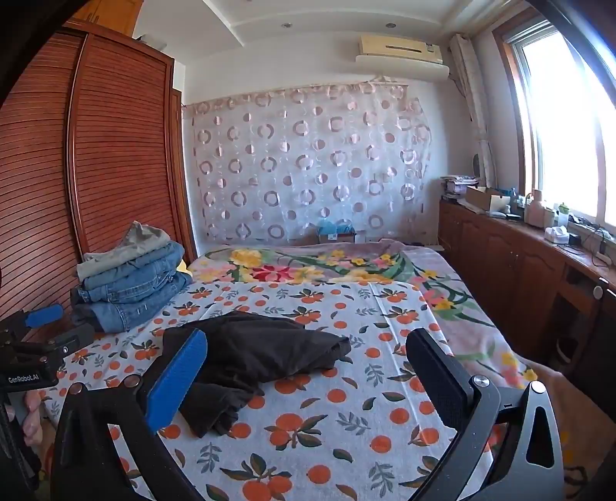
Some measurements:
Comparing how far pixel 388,379 and pixel 174,100 are from the camera, the farther is pixel 174,100.
The nearer to the camera, of pixel 471,219 and pixel 461,165, is pixel 471,219.
The depth of pixel 226,337 is 0.24 m.
The distance between the lens and pixel 242,234 is 2.17 m.
The range from the camera to pixel 175,81 is 1.56 m.
